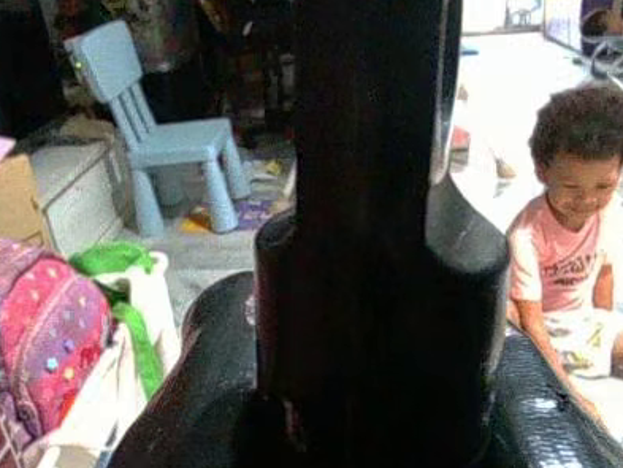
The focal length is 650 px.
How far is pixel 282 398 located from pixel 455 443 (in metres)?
0.02

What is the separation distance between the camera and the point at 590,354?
119.6cm

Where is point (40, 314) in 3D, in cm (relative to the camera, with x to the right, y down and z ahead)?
(-29.0, 8.7, 68.3)

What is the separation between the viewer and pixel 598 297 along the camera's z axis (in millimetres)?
1250

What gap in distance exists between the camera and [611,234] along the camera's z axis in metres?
1.22

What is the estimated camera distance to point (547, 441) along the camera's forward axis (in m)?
0.06

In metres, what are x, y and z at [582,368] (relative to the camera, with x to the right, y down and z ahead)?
(0.512, 0.255, 1.203)

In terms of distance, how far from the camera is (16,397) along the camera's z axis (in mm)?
638

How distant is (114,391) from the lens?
0.78 metres

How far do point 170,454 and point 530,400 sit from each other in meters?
0.04

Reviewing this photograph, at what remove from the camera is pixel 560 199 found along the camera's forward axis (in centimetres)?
111.9

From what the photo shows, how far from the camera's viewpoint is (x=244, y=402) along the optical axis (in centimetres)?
6.4

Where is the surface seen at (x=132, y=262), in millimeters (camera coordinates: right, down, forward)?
(-256, 41, 920)

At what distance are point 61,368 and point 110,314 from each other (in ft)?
0.45

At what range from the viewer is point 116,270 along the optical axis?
0.90 m

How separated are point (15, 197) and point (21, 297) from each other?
0.726ft
